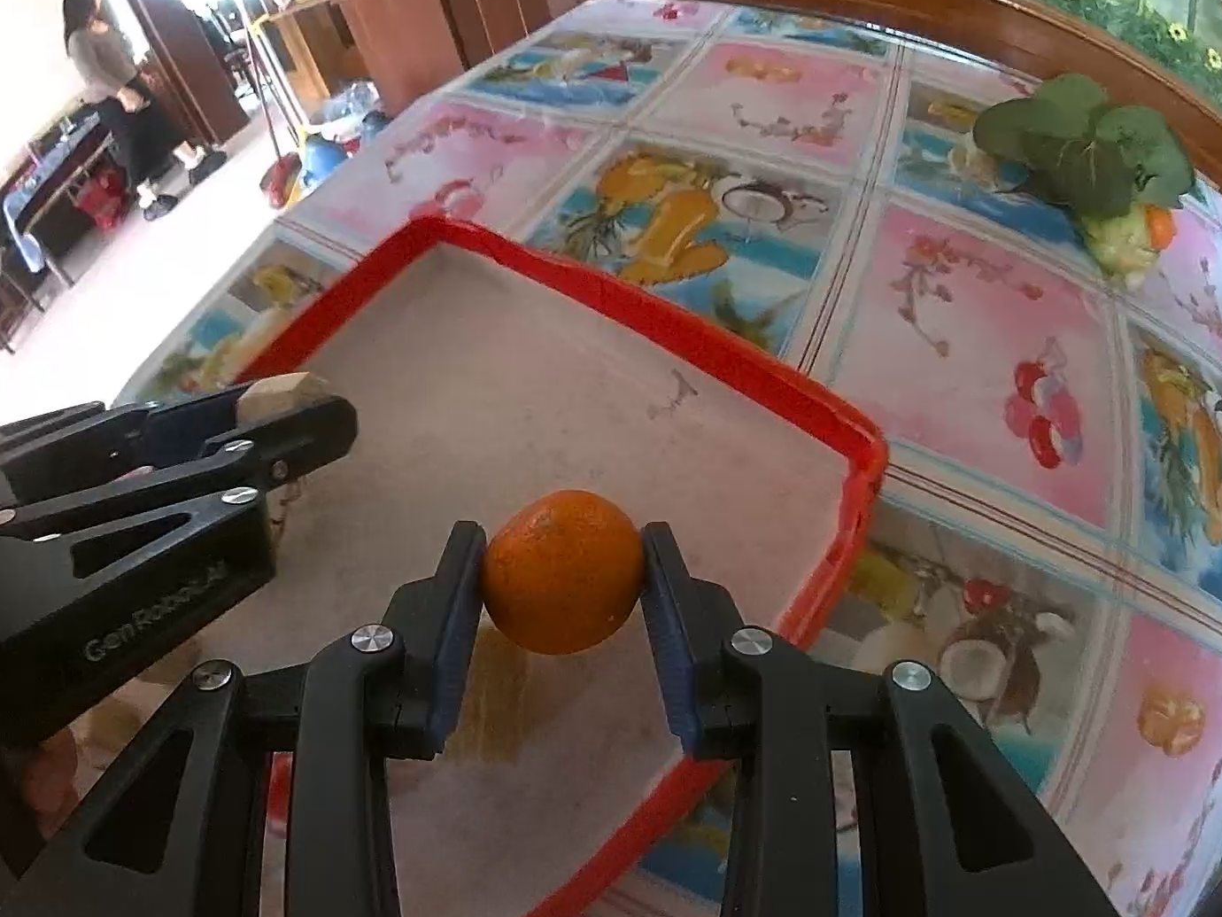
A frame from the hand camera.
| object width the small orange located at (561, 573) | 3.3 cm. |
